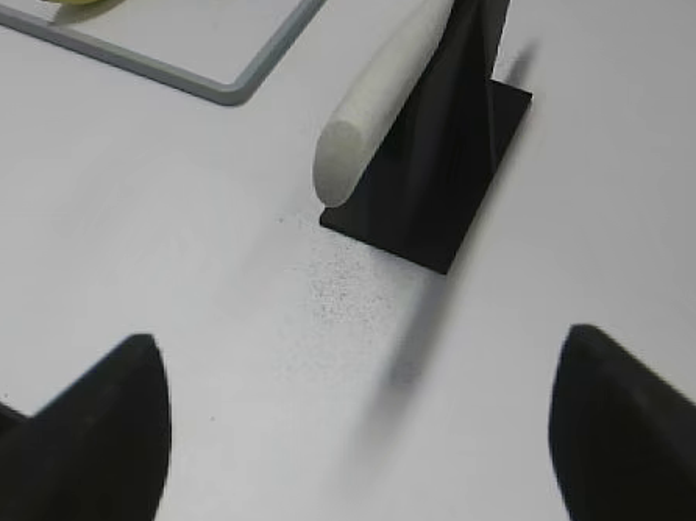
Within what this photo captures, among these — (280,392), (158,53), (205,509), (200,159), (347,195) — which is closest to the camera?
(347,195)

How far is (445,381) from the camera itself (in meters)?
0.373

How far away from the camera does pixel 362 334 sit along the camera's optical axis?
38.7cm

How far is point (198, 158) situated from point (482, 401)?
0.216 meters

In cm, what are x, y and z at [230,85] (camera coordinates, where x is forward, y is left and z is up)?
(47.5, 7.3, 10.9)

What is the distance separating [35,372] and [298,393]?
124 millimetres

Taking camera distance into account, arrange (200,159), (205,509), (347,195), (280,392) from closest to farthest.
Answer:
(347,195), (205,509), (280,392), (200,159)

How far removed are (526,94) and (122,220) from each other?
0.853 ft

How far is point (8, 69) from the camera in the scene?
0.488 metres

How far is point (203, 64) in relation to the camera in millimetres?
489

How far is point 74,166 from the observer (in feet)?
1.456

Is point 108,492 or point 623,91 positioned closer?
point 108,492

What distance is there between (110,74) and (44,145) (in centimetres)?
6.8

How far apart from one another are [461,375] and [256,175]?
167 mm

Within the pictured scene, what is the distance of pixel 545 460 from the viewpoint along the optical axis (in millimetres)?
353

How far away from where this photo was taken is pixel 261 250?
415 mm

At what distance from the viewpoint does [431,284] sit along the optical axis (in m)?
0.405

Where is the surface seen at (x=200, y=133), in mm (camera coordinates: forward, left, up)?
(463, 89, 77)

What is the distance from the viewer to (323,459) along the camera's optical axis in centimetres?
35.1

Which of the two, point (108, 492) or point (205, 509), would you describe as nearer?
point (108, 492)

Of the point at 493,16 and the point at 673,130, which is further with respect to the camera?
the point at 673,130

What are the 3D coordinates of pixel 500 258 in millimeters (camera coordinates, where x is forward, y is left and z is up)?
(417, -83, 1)

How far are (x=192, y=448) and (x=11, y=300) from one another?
0.125 meters
